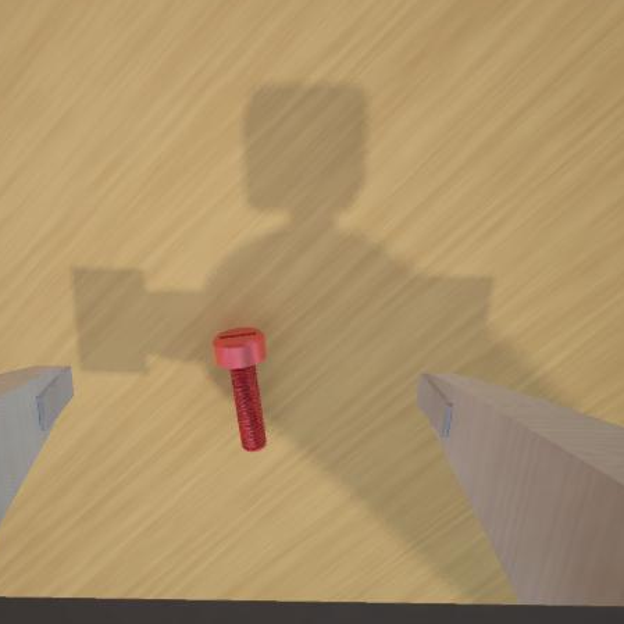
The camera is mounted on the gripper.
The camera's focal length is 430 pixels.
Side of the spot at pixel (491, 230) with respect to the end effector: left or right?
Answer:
right
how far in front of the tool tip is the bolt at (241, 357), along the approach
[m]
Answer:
0.035
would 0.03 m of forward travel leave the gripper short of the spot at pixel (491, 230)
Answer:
Yes
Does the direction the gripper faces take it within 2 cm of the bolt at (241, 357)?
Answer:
Yes
